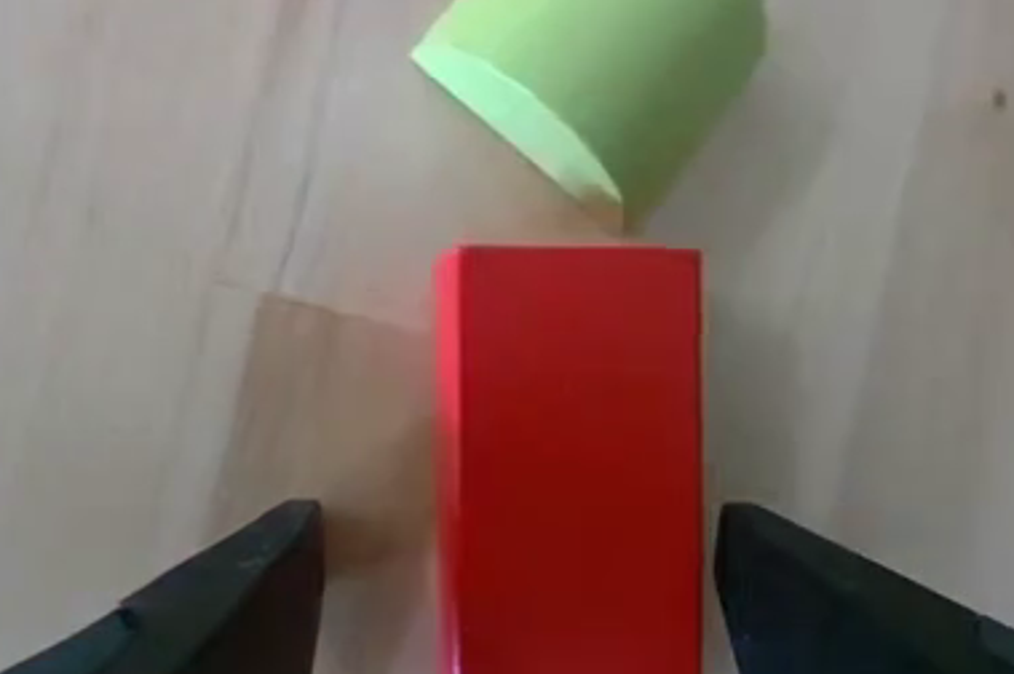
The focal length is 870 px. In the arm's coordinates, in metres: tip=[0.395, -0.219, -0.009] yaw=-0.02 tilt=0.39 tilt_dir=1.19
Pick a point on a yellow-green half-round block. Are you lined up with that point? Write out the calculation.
Yellow-green half-round block: pixel (597, 41)
Going straight down, the gripper lands at: (537, 546)
Gap right in the image ≈ 0.004 m
Gap up in the image ≈ 0.057 m
Image right, in the arm's axes = (cos(yaw), sin(yaw)) = (cos(-0.02), sin(-0.02)) = (1.000, -0.020)
Image up, in the arm's axes = (-sin(yaw), cos(yaw)) = (0.020, 1.000)
Move = gap right × image right + gap up × image up = 0.004 × (1.000, -0.020) + 0.057 × (0.020, 1.000) = (0.005, 0.057) m
Goal = tip + move = (0.395, -0.219) + (0.005, 0.057) = (0.400, -0.162) m
Length of the move = √(0.005² + 0.057²) = 0.057 m
Lined up (within 0.02 m)? 0.057 ≥ 0.02, so no
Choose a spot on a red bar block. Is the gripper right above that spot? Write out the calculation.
Red bar block: pixel (568, 322)
Going straight down, the gripper lands at: (537, 546)
Gap right in the image ≈ -0.001 m
Gap up in the image ≈ 0.026 m
Image right, in the arm's axes = (cos(yaw), sin(yaw)) = (cos(-0.02), sin(-0.02)) = (1.000, -0.020)
Image up, in the arm's axes = (-sin(yaw), cos(yaw)) = (0.020, 1.000)
Move = gap right × image right + gap up × image up = -0.001 × (1.000, -0.020) + 0.026 × (0.020, 1.000) = (0.000, 0.026) m
Goal = tip + move = (0.395, -0.219) + (0.000, 0.026) = (0.395, -0.193) m
Length of the move = √(0.000² + 0.026²) = 0.026 m
Lined up (within 0.02 m)? 0.026 ≥ 0.02, so no
